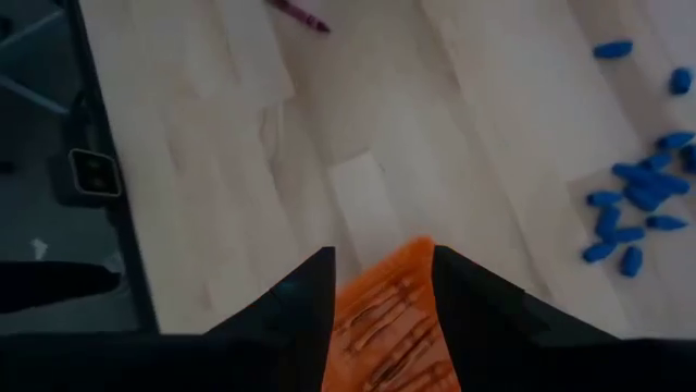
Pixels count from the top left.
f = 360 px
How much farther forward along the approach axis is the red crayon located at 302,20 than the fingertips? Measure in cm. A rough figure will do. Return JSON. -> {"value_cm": 28}
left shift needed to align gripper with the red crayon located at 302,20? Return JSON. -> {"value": true}
